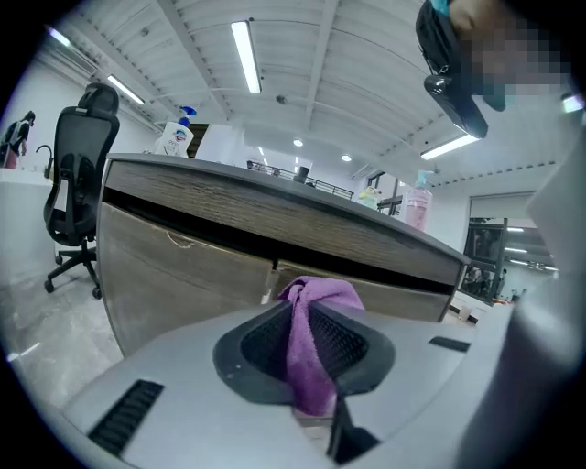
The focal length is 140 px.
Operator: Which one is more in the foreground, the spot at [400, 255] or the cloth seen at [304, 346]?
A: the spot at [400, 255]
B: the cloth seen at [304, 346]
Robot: B: the cloth seen at [304, 346]
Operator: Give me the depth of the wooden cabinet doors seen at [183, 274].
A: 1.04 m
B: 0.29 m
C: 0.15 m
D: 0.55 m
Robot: C: 0.15 m
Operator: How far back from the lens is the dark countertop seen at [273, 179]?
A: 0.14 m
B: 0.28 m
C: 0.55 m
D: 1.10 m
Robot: A: 0.14 m
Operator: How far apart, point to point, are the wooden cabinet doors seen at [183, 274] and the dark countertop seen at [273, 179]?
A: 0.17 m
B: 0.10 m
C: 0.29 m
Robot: A: 0.17 m
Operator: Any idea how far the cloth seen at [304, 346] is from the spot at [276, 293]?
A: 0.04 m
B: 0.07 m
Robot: B: 0.07 m
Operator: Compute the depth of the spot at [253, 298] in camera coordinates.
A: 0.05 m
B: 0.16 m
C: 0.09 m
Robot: B: 0.16 m
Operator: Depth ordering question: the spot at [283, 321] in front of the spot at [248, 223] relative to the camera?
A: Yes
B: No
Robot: A: Yes
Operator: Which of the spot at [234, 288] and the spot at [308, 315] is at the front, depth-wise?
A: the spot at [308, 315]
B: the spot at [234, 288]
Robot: A: the spot at [308, 315]
